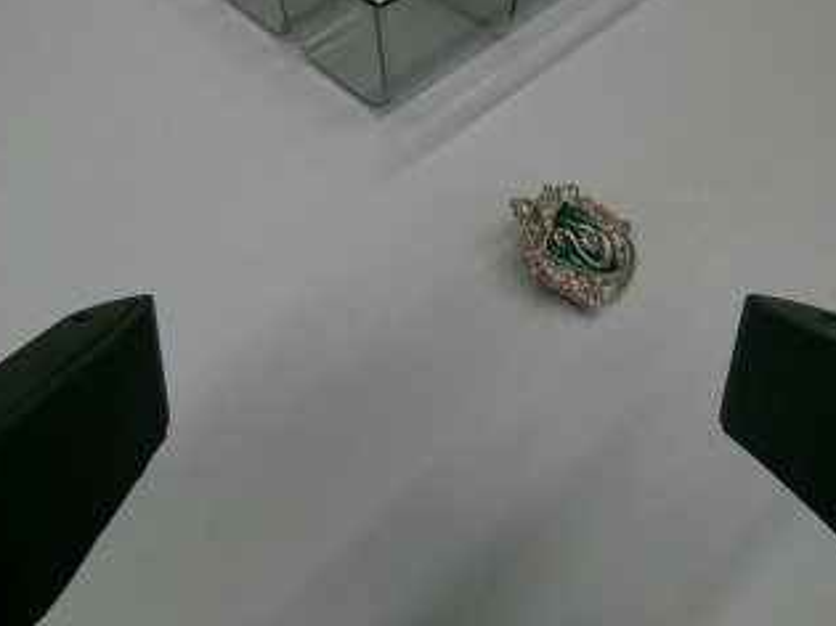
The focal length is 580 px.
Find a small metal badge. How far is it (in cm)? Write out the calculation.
Location: (574, 242)
Opposite edges: (512, 200), (627, 281)
Size in pixels = sqrt((627 - 512)**2 + (281 - 200)**2) = 141 px
Real size ~ 4.0 cm
Distance from the camera = focal length * real size / size in pixels = 580 * 4.0 / 141 = 16.5 cm
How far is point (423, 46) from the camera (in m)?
0.21
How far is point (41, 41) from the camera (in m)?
0.25
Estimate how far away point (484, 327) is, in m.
0.17
